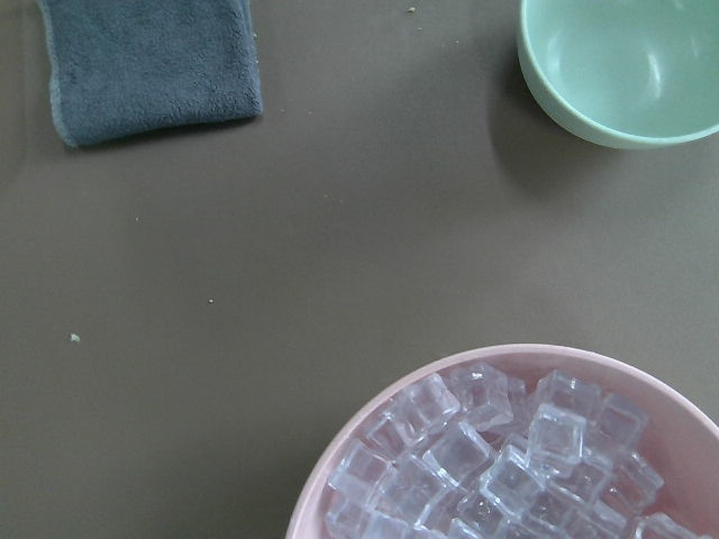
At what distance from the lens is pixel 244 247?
31.5 cm

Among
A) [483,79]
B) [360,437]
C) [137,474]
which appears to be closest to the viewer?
[360,437]

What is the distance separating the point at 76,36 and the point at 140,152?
0.268 feet

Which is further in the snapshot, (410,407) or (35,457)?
(35,457)

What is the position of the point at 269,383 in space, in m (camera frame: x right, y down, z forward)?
(-0.054, 0.068, 0.306)

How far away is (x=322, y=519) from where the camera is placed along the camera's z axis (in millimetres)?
239

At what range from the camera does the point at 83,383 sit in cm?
30.7

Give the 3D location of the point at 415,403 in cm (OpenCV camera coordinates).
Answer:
(2.4, 6.1, 23.4)

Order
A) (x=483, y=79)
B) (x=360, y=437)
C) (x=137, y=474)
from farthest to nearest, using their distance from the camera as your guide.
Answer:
(x=483, y=79) > (x=137, y=474) > (x=360, y=437)

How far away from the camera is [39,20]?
331 mm

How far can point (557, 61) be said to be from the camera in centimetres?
31.3

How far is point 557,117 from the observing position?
0.916ft

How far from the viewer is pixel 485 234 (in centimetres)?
31.3

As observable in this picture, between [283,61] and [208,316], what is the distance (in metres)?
0.17

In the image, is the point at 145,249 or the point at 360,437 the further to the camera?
the point at 145,249

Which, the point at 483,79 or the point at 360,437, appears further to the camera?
the point at 483,79

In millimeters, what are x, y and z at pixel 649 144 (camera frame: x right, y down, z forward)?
(147, -63, 264)

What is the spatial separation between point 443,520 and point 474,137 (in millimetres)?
215

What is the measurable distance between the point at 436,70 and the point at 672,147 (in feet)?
0.50

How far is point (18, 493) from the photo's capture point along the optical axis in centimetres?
30.1

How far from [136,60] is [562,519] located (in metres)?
0.35

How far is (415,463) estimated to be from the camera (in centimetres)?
24.1

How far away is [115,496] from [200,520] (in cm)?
5.2
